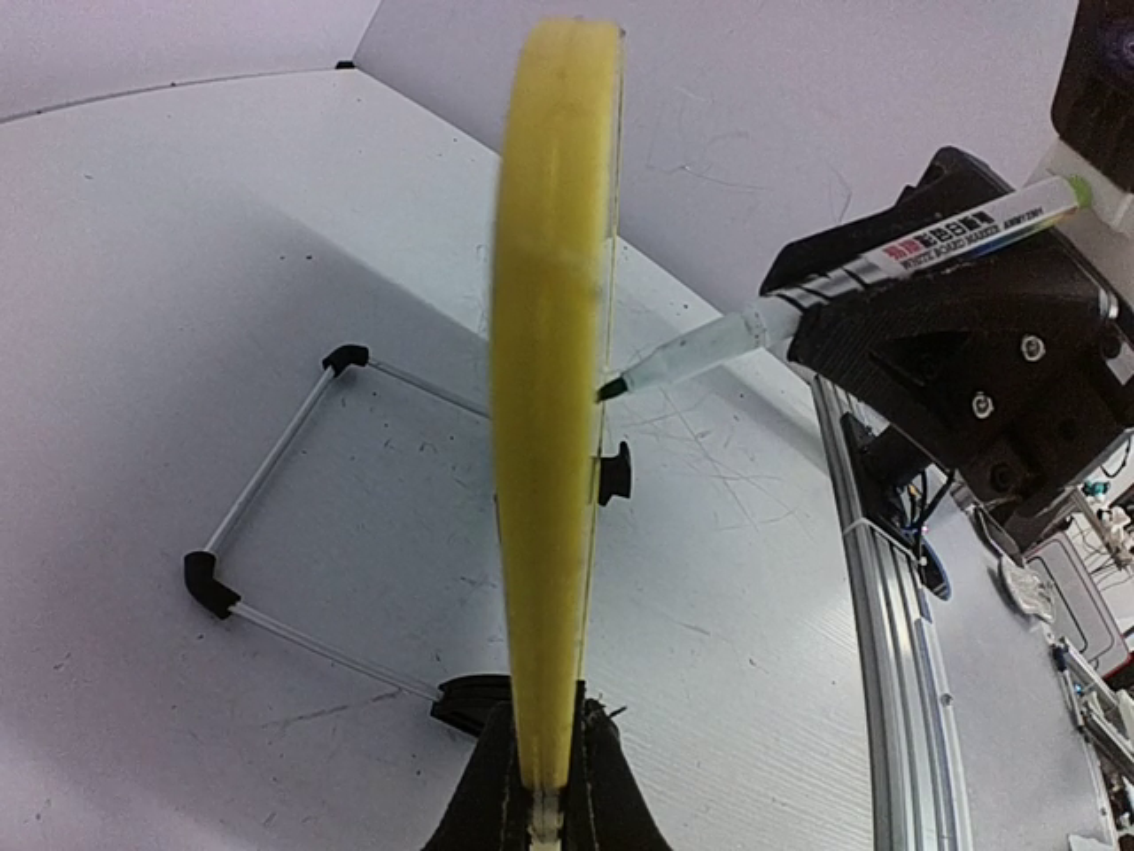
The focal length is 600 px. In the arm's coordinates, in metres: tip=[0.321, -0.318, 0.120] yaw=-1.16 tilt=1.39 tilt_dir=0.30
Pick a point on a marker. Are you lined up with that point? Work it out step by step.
Marker: pixel (978, 231)
Going straight down, the gripper lands at: (367, 831)
Gap right in the image ~ 0.049 m
Gap up in the image ~ 0.066 m
Image right, in the arm's axes = (cos(yaw), sin(yaw)) = (cos(-1.16), sin(-1.16)) = (0.399, -0.917)
Image up, in the arm's axes = (-sin(yaw), cos(yaw)) = (0.917, 0.399)
Move = gap right * image right + gap up * image up = 0.049 * (0.399, -0.917) + 0.066 * (0.917, 0.399) = (0.080, -0.019) m
Goal = tip + move = (0.321, -0.318) + (0.080, -0.019) = (0.401, -0.337) m
Length of the move = sqrt(0.080**2 + (-0.019)**2) = 0.082 m
Lined up (within 0.02 m)? 0.082 >= 0.02, so no
